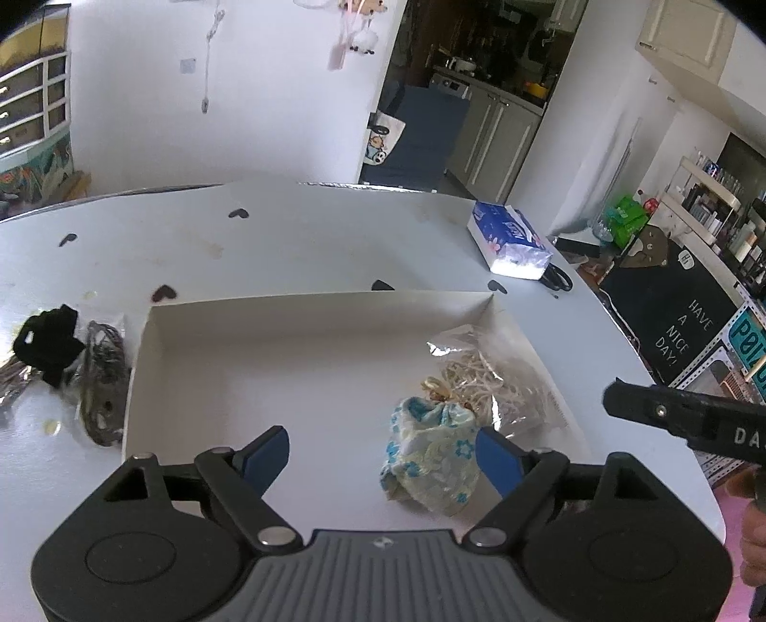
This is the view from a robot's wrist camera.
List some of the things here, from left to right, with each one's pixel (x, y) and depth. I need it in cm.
1. clear bag with cable: [97, 382], 20.9 cm
2. white open box: [332, 370], 29.9 cm
3. white tote bag: [386, 130], 122.0 cm
4. blue floral fabric pouch: [431, 461], 21.1 cm
5. blue chair: [433, 119], 122.7 cm
6. clear bag of rubber bands: [504, 393], 27.2 cm
7. blue tissue pack: [510, 246], 43.1 cm
8. green plastic bag: [628, 216], 148.6 cm
9. black chalkboard sign: [674, 310], 112.1 cm

